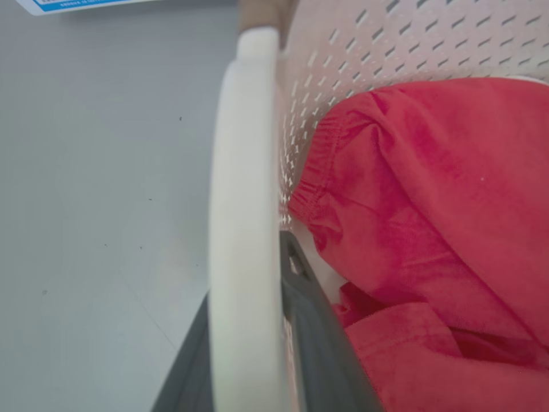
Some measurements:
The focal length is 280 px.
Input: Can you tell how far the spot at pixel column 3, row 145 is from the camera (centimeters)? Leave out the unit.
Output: 18.4
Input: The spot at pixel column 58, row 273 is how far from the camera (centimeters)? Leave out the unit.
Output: 18.4
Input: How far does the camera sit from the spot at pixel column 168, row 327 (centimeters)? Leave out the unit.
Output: 18.2
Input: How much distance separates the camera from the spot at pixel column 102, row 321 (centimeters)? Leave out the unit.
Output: 18.3
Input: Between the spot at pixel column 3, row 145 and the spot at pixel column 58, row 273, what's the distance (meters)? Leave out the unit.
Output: 0.099
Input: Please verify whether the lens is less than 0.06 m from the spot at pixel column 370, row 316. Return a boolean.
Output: False
